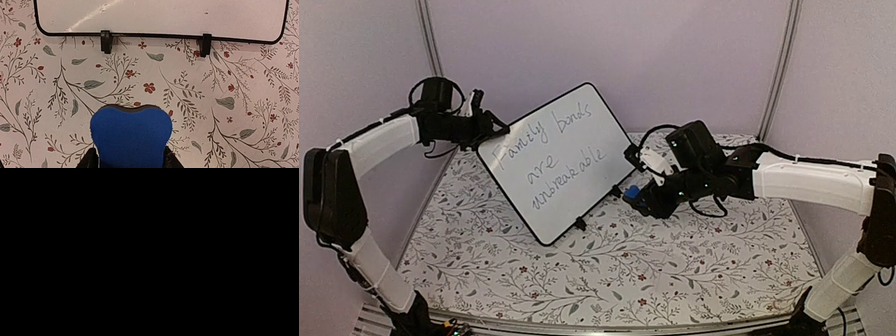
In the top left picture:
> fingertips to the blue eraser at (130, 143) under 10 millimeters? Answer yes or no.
no
